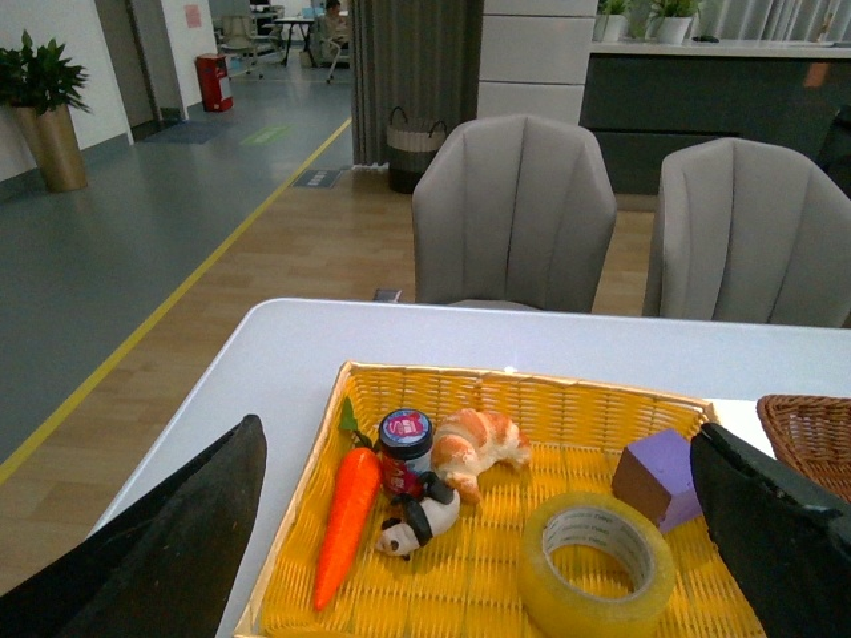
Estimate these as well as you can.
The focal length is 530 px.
Q1. With pixel x growing to the right, is the tape's x-coordinate smaller or larger than the gripper's in the camera image?
A1. Larger.

Q2. Would an arrow drawn from the gripper pointing toward the tape aim to the right or left?
A2. Right.

